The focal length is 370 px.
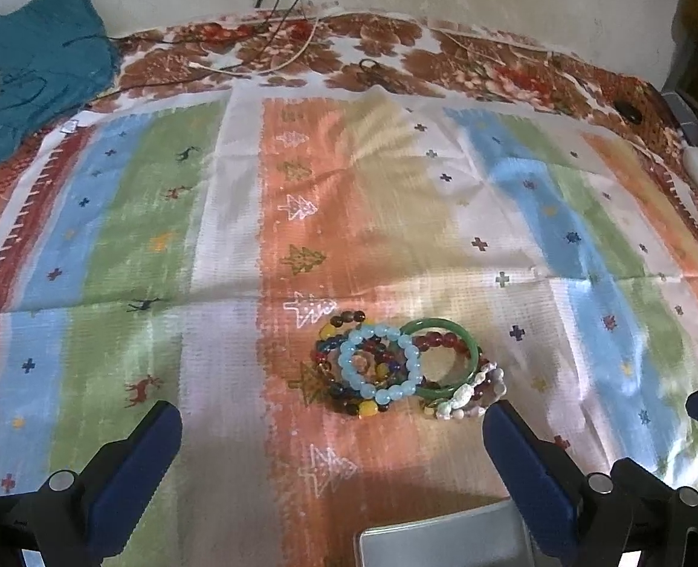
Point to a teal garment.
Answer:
[36,67]

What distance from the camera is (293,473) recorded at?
0.748ft

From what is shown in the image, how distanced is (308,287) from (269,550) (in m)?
0.217

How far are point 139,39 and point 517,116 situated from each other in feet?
2.825

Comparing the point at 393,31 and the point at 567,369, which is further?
the point at 393,31

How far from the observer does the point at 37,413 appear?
0.709ft

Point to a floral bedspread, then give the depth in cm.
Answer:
[387,49], 69.2 cm

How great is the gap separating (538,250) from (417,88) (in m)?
0.420

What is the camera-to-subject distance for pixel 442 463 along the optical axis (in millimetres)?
248

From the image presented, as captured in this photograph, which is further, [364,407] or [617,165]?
[617,165]

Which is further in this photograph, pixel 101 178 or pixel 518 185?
pixel 518 185

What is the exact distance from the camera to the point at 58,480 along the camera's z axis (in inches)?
2.27

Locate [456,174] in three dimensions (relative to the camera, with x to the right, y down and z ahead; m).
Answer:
(0.141, -0.144, 0.460)

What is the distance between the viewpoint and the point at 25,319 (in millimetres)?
264

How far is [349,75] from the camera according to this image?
62.7cm

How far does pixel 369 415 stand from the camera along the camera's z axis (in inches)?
10.53

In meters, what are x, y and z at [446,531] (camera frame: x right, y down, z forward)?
(0.070, 0.169, 0.208)

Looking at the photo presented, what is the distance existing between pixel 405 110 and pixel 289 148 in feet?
0.692

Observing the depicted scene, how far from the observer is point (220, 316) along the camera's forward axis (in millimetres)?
289

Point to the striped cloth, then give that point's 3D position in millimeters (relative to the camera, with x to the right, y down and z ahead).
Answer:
[145, 242], at (-207, -44, 337)
